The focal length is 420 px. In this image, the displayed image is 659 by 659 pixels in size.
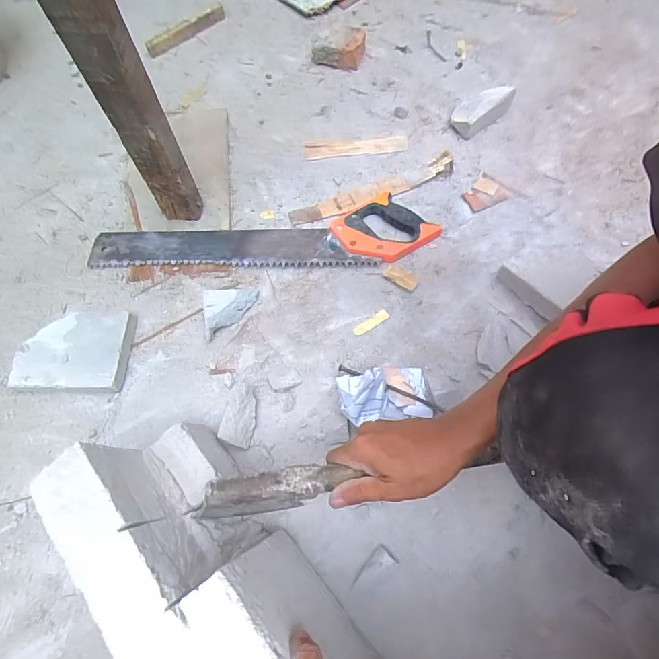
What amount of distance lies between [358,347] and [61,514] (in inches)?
15.60

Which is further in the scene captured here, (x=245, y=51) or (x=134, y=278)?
(x=245, y=51)

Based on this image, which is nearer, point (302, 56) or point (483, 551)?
point (483, 551)

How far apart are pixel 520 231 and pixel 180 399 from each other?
586mm

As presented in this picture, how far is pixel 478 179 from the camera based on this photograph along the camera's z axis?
727 mm

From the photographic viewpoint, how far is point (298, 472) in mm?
404

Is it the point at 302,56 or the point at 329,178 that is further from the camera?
the point at 302,56

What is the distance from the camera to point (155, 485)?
439mm

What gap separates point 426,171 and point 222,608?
0.69 m

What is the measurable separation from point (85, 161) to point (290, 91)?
1.375 feet

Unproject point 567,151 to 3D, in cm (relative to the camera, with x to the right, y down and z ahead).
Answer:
(42.4, -31.6, 75.3)

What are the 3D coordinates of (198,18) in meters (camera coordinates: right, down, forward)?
(-0.287, -0.679, 0.925)

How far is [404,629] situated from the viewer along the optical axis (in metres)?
0.47

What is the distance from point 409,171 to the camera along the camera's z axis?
2.442 feet

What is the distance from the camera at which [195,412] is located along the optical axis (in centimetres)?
58.9

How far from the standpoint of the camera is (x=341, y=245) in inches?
26.48

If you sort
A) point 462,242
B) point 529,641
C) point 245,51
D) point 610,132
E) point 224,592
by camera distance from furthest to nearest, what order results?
1. point 245,51
2. point 610,132
3. point 462,242
4. point 529,641
5. point 224,592

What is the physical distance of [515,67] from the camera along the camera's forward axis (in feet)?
2.79

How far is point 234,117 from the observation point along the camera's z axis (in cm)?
81.6

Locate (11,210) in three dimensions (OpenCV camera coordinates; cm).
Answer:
(-55.7, -20.8, 74.3)

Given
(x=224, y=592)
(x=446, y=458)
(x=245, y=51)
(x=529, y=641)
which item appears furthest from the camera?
(x=245, y=51)

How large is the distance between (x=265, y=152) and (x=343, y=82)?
23.5cm

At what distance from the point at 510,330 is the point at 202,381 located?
1.468 feet
